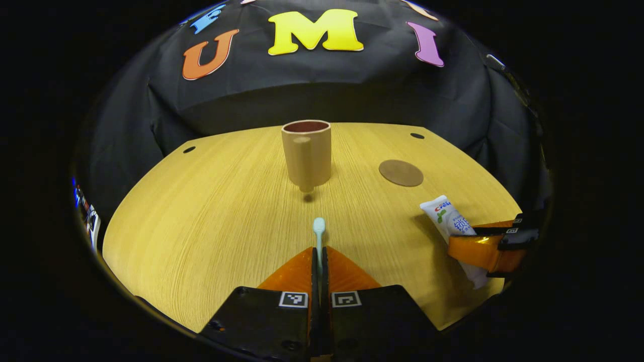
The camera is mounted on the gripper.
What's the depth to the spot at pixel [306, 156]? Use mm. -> ~178 mm
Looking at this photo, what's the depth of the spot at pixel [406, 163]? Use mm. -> ~290 mm
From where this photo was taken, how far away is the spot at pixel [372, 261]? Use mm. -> ~145 mm
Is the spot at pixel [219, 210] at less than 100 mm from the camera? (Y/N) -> N
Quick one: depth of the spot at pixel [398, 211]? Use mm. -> ~197 mm
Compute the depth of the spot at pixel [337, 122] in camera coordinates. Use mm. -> ~514 mm
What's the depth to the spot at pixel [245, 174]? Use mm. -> ~282 mm
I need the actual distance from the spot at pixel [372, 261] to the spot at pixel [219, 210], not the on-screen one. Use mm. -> ~220 mm
